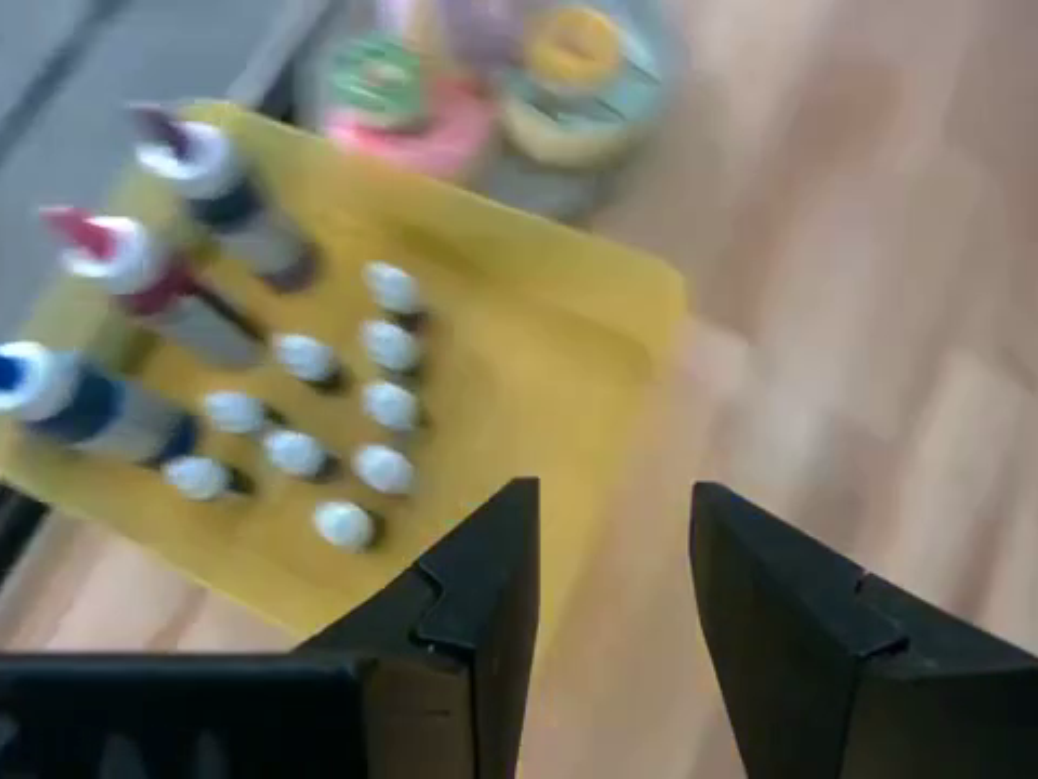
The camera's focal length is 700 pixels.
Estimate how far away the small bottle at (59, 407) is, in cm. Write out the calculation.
Actual size: about 3.2 cm
Edges: (48, 435), (81, 358)
Size in the image = sqrt((81 - 48)^2 + (435 - 358)^2) = 84 px
Depth = focal length * actual size / size in the image = 700 * 3.2 / 84 = 26.7 cm
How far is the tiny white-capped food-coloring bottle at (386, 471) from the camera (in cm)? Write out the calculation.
Actual size: about 2.7 cm
Edges: (354, 455), (412, 484)
Size in the image = sqrt((412 - 354)^2 + (484 - 455)^2) = 65 px
Depth = focal length * actual size / size in the image = 700 * 2.7 / 65 = 29.1 cm
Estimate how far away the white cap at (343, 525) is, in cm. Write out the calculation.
Actual size: about 2.3 cm
Edges: (314, 525), (373, 525)
Size in the image = 373 - 314 = 59 px
Depth = focal length * actual size / size in the image = 700 * 2.3 / 59 = 27.3 cm
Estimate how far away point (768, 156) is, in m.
0.360
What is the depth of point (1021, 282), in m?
0.328
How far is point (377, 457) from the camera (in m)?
0.290
